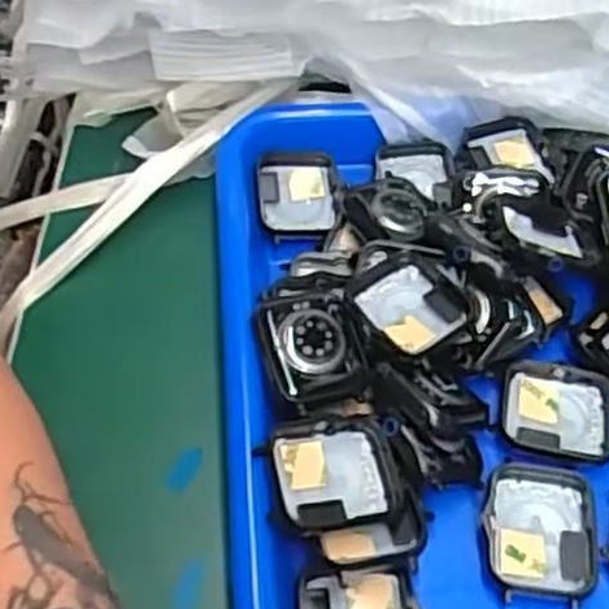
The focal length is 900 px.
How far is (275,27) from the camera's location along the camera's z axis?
39.0cm

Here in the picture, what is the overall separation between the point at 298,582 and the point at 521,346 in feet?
0.393

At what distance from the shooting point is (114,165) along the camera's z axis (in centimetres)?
41.2

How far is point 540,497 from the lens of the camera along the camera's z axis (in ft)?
1.081

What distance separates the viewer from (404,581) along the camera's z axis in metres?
0.311

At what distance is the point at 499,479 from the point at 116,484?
0.448ft

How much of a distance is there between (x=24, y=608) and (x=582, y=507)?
189mm

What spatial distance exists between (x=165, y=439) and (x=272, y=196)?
0.116 m

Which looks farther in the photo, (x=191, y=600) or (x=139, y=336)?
(x=139, y=336)

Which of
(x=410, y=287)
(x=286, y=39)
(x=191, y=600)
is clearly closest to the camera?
(x=191, y=600)

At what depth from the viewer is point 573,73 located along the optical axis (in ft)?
1.299

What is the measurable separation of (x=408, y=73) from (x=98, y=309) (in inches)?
6.85

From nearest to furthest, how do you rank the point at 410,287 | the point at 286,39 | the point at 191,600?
1. the point at 191,600
2. the point at 410,287
3. the point at 286,39

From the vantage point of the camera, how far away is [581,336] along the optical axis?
0.359m

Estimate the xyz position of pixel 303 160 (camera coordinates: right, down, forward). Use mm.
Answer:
(0, -66, 407)

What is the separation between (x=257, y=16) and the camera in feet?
1.259

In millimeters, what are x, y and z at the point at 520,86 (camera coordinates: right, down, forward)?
(100, -101, 399)

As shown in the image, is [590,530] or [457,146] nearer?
[590,530]

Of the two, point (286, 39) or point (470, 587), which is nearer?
point (470, 587)

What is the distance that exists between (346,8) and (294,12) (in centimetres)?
2.3

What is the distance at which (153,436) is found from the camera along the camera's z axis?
13.84 inches

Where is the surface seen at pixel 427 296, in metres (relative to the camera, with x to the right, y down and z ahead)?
(0.048, -0.004, 0.347)

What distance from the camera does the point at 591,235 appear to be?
1.221 ft
